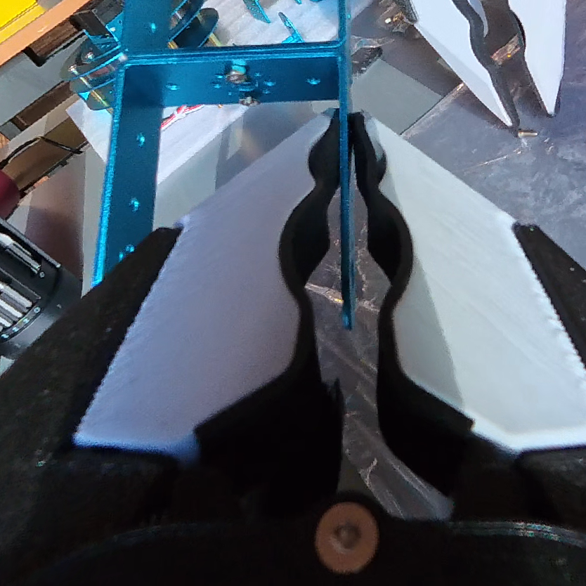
Q: Less than 30 inches from the camera: is that where pixel (206, 29) is? (yes/no)
A: yes
Q: Please verify whether the lens is less than 36 inches from pixel (12, 152). (yes/no)
A: yes
Q: Depth check: which is nearer the camera, pixel (367, 490) or pixel (39, 228)?
A: pixel (367, 490)
